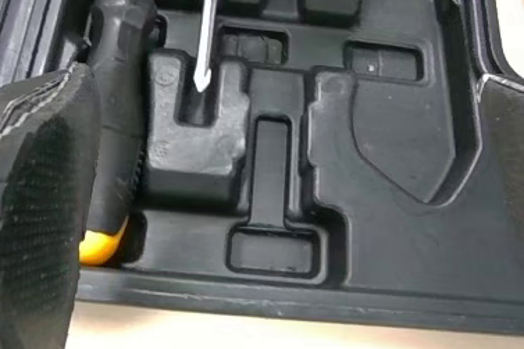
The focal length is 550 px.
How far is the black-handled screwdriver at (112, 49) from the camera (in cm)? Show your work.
Physical span: about 1.6 cm
Opposite edges: (92, 48), (144, 52)
Span in pixels = sqrt((144 - 92)^2 + (52 - 48)^2) = 52 px
Distance from the camera = focal length * physical span / span in pixels = 550 * 1.6 / 52 = 16.9 cm
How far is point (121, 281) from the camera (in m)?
0.14
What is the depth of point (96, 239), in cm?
14.2
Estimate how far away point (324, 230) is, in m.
0.16
